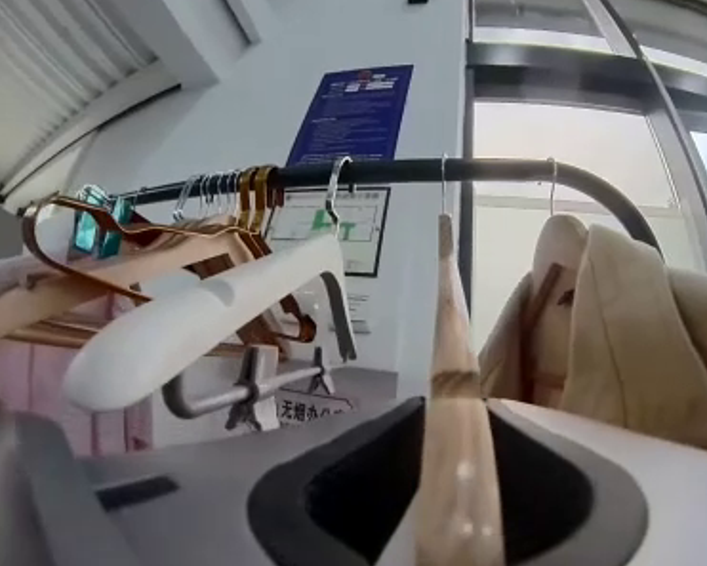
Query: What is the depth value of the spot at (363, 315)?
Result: 564 mm
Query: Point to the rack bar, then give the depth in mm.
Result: (403, 174), 277 mm
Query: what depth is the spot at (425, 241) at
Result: 564 mm
